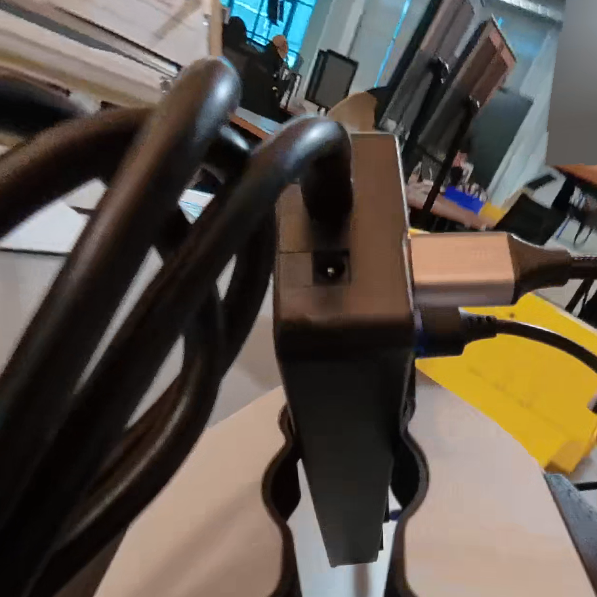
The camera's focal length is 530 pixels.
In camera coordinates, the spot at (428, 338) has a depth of 10.6cm.
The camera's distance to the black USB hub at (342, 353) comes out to 7.7cm.
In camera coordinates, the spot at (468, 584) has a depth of 6.5cm.
